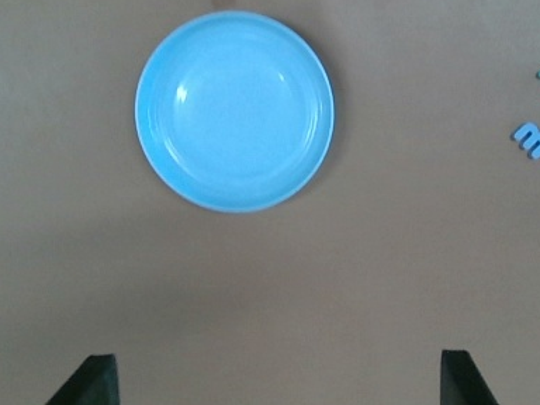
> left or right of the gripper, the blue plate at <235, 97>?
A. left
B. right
A
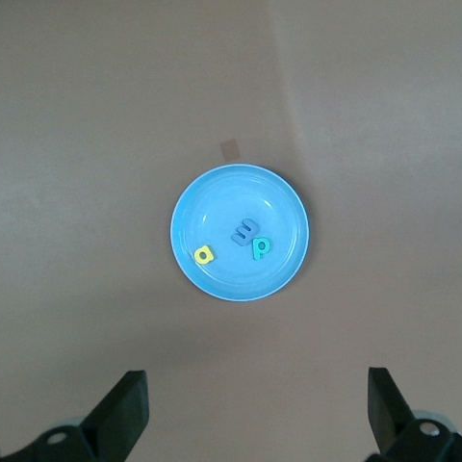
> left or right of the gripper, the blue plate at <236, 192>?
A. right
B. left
B
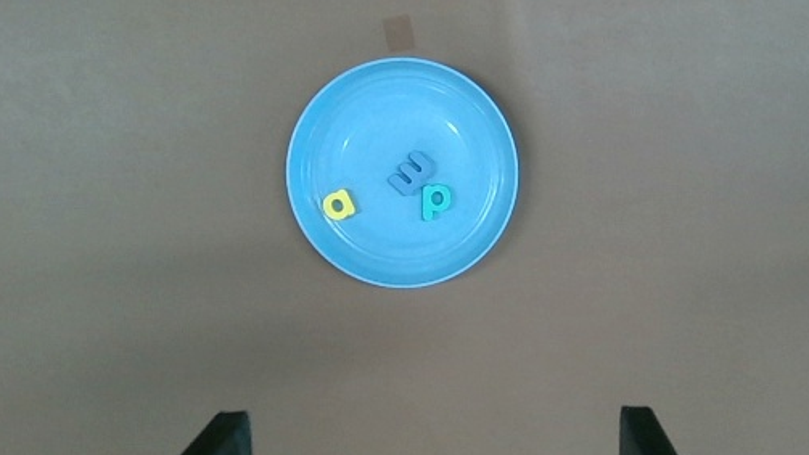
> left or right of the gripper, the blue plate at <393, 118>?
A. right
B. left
B
